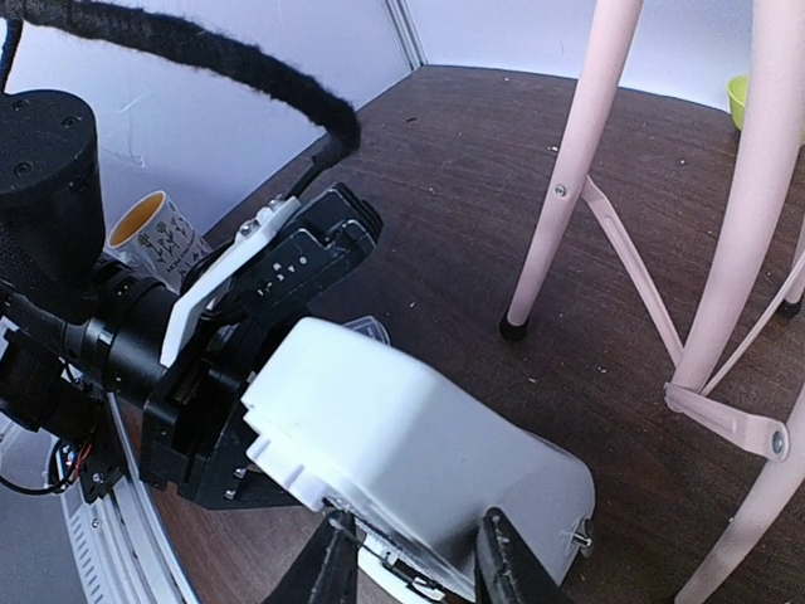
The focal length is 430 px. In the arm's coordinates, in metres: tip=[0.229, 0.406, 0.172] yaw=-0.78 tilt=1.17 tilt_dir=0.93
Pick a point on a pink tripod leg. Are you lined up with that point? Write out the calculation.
Pink tripod leg: pixel (616, 18)
Where the gripper would land if lowered vertically: (415, 527)
Offset right in the image ≈ 0.083 m
Offset up in the image ≈ 0.098 m
Image right, in the arm's axes = (cos(yaw), sin(yaw)) = (cos(-0.78), sin(-0.78)) = (0.711, -0.703)
Image up, in the arm's axes = (-sin(yaw), cos(yaw)) = (0.703, 0.711)
Move = offset right · image right + offset up · image up = 0.083 · (0.711, -0.703) + 0.098 · (0.703, 0.711) = (0.128, 0.011) m
Target = tip + move = (0.229, 0.406) + (0.128, 0.011) = (0.357, 0.417) m
Length of the move = √(0.128² + 0.011²) = 0.128 m
Lined up (within 0.02 m)? 0.128 ≥ 0.02, so no
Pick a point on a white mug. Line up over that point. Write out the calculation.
White mug: pixel (152, 238)
Where the gripper would land if lowered vertically: (415, 527)
Offset right in the image ≈ -0.291 m
Offset up in the image ≈ 0.278 m
Image right, in the arm's axes = (cos(yaw), sin(yaw)) = (cos(-0.78), sin(-0.78)) = (0.711, -0.703)
Image up, in the arm's axes = (-sin(yaw), cos(yaw)) = (0.703, 0.711)
Move = offset right · image right + offset up · image up = -0.291 · (0.711, -0.703) + 0.278 · (0.703, 0.711) = (-0.011, 0.402) m
Target = tip + move = (0.229, 0.406) + (-0.011, 0.402) = (0.218, 0.808) m
Length of the move = √((-0.011)² + 0.402²) = 0.402 m
Already lined up (within 0.02 m)? 0.402 ≥ 0.02, so no
